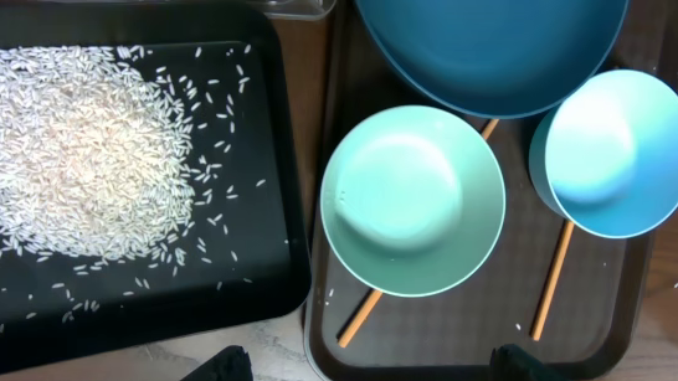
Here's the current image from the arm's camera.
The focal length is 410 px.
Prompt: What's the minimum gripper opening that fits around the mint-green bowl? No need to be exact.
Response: Just about 12 centimeters.

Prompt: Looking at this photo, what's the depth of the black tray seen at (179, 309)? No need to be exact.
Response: About 27 centimeters from the camera.

